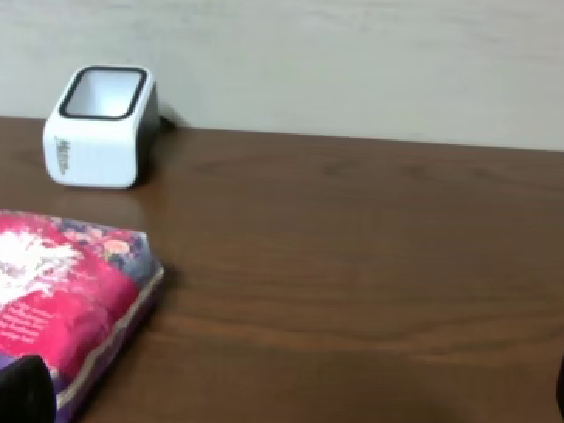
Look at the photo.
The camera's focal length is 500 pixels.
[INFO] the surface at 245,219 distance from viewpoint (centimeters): 44.0
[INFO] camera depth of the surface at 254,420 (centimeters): 27.1
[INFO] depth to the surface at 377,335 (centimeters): 32.7
